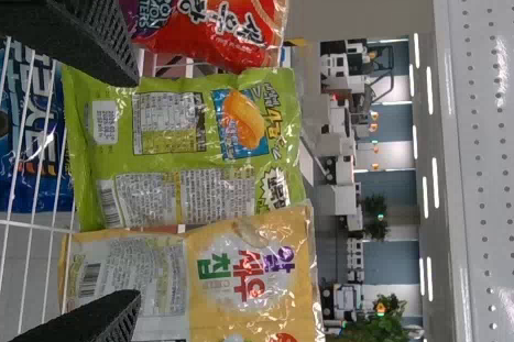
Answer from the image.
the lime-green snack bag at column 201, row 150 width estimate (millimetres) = 137
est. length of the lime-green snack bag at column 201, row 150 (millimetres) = 219
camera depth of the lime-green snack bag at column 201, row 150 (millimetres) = 409
